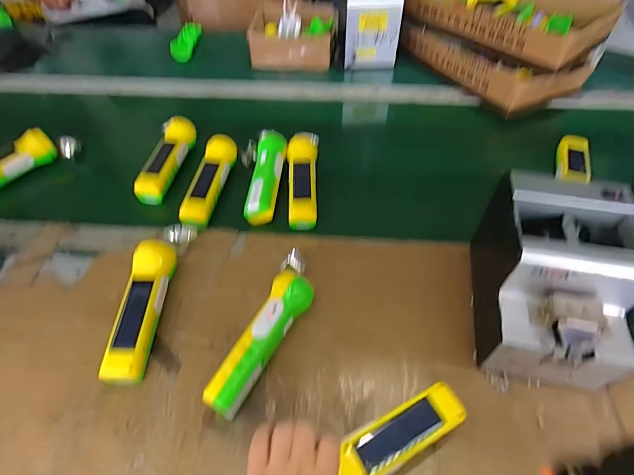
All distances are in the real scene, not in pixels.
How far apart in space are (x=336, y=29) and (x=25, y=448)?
3.241 feet

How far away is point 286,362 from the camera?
0.424 m

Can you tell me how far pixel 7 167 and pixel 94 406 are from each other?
0.456 metres

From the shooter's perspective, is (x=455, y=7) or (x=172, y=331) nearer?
(x=172, y=331)

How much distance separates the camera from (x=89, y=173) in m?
0.706

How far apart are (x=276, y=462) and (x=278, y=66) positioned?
2.707ft

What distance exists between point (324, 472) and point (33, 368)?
357mm

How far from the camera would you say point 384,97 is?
2.682 ft

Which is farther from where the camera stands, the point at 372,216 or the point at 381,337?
the point at 372,216

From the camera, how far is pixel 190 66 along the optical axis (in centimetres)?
90.6

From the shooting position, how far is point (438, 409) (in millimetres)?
362

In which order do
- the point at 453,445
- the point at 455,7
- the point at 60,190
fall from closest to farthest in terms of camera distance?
the point at 453,445 < the point at 60,190 < the point at 455,7

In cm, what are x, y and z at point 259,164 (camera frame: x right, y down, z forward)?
(-9.4, -12.0, 60.3)

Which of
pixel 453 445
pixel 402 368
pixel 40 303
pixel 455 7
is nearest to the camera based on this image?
pixel 453 445

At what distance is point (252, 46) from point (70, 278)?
64.0cm

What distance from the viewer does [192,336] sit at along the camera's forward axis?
45.0 cm

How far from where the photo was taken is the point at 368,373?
0.416 metres

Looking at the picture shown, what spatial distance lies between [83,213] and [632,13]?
47.71 inches

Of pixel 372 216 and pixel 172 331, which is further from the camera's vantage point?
pixel 372 216

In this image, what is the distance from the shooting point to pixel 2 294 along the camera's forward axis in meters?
0.491

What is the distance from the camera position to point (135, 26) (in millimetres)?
1401

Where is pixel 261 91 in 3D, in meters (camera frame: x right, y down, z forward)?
(-0.137, -0.359, 0.900)

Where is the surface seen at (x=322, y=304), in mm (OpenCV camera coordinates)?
(7, 86, 474)
